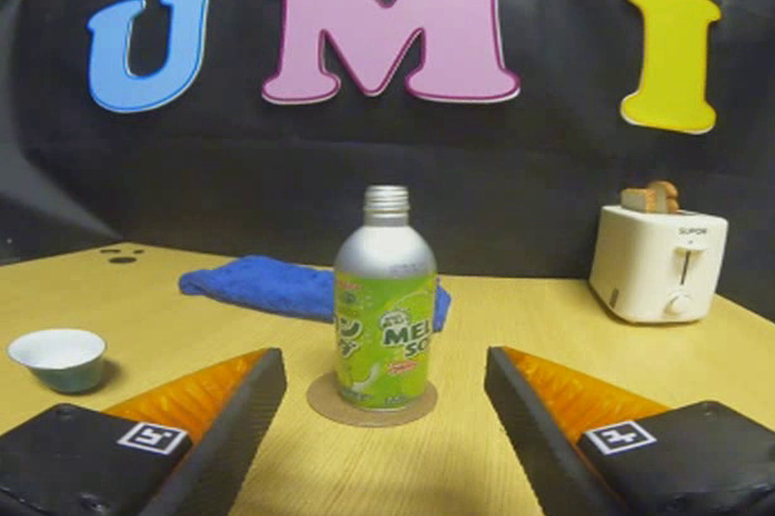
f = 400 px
With x growing to the right, is centre_x minus the white toaster's x less than zero?
Answer: Yes.
Would the left-right distance between the bottle located at <386, 276> and the white toaster start shrinking if the bottle located at <386, 276> rolled toward the right of the picture?
Answer: Yes.
Sweeping sideways from the photo's centre, which direction gets you to the edge without ever passing the cloth located at <258, 283>, right or left?
Answer: Right.
